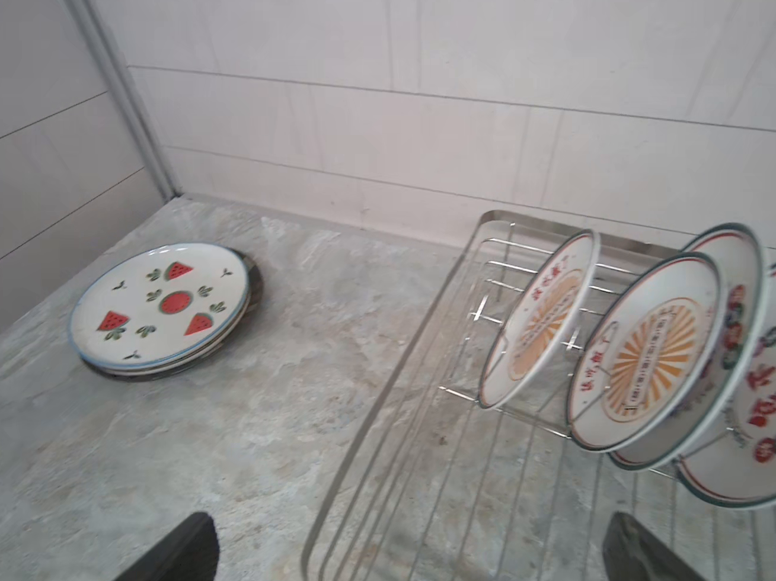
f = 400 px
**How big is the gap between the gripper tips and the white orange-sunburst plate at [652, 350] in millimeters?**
325 millimetres

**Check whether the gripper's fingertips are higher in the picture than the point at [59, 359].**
no

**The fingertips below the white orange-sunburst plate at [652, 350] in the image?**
yes

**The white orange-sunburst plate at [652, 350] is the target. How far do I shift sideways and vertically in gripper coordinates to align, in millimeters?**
right: 218 millimetres; down: 94 millimetres

